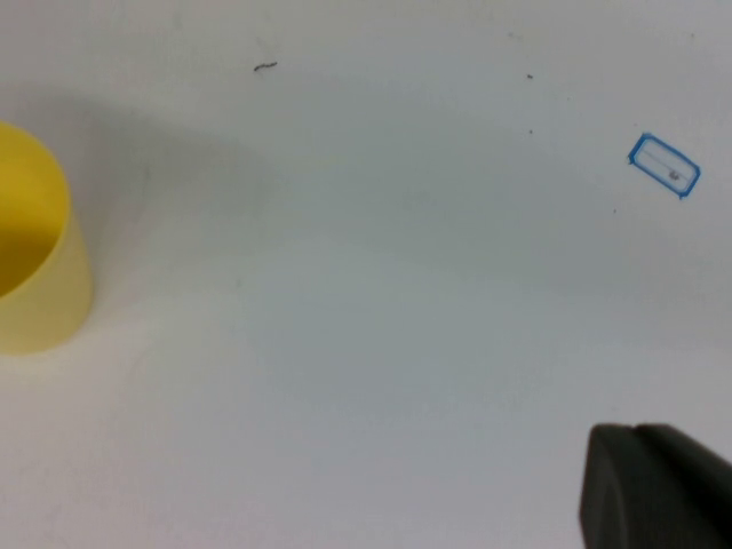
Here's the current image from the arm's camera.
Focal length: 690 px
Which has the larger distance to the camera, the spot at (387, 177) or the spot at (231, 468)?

spot at (387, 177)

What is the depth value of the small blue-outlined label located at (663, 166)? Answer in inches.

15.4

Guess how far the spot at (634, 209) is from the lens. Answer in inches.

14.9

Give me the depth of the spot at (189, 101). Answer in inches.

15.1

